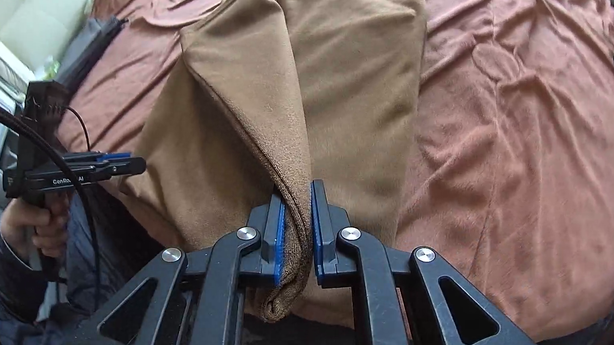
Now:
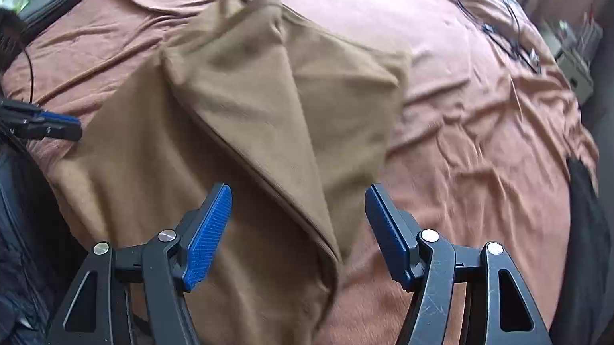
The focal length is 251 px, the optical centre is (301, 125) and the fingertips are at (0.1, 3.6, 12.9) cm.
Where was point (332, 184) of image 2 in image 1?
[374, 120]
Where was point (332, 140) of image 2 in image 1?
[366, 81]
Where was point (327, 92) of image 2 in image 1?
[351, 40]
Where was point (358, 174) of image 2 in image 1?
[396, 106]
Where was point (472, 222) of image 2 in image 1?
[529, 134]
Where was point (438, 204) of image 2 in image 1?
[488, 122]
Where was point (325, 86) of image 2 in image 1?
[348, 35]
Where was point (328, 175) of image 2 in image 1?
[369, 114]
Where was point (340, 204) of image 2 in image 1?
[383, 136]
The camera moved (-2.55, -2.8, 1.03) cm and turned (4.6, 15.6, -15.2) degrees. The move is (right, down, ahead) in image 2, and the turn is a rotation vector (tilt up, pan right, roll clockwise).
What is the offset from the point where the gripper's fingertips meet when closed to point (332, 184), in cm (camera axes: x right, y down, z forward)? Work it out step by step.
In image 1: (374, 120)
Lens distortion: small
Without the rotation = (374, 120) rotated by (-4.6, -15.6, 15.2) degrees = (301, 150)
Parallax in y = 150 - 184 = -34 px
Pixels from centre = 150 - 125 = 25 px
Depth = (focal length × move down - pixels from centre × move ahead) / parallax = (251 × (-2.8) - 25 × 1.03) / (-34) = (-702.8 - 25.75) / (-34) = -728.55 / (-34) = 21.4 cm
Right of the camera ≈ 2.7 cm
Down from the camera ≈ 5.2 cm
Offset = (right, down, depth) - fingertips = (2.7, 5.2, 21.4) - (0.1, 3.6, 12.9) = (2.6, 1.6, 8.5) cm
Would the fingertips close on that exact spot? no
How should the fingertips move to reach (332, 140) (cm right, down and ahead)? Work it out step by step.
In image 1: (366, 81)
Lens distortion: too large to triangulate
Depth ≈ 23.4 cm
Right of the camera = (x - centre x) × depth / focal length = (332 - 301) × 23.4 / 251 = 2.9 cm
Down from the camera = (y - centre y) × depth / focal length = (140 - 125) × 23.4 / 251 = 1.4 cm
Offset = (right, down, depth) - fingertips = (2.9, 1.4, 23.4) - (0.1, 3.6, 12.9) = (2.8, -2.2, 10.5) cm
Would the fingertips close on that exact spot? no
